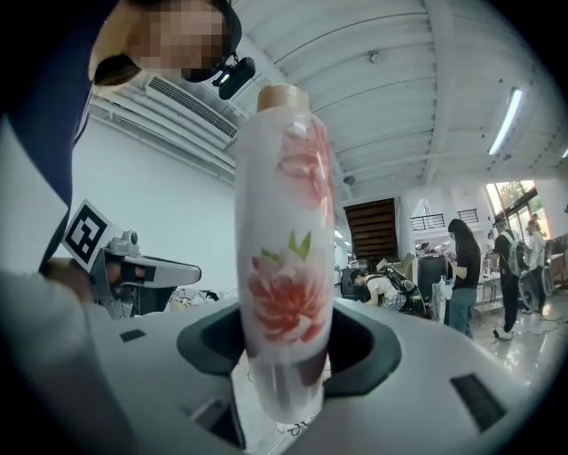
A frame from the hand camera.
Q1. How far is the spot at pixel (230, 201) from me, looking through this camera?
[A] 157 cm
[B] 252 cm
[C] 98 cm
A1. B

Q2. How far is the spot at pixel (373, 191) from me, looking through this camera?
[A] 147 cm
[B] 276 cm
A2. B

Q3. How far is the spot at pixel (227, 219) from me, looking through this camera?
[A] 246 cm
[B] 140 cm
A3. A

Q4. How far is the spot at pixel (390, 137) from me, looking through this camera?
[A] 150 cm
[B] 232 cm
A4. A

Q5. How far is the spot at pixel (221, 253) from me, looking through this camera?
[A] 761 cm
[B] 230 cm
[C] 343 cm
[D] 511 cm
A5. B

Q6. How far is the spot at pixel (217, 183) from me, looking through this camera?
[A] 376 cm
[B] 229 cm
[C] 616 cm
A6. B

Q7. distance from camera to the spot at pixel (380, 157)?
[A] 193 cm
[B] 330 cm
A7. A

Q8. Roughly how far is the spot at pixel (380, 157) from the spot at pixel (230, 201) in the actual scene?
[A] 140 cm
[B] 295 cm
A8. B

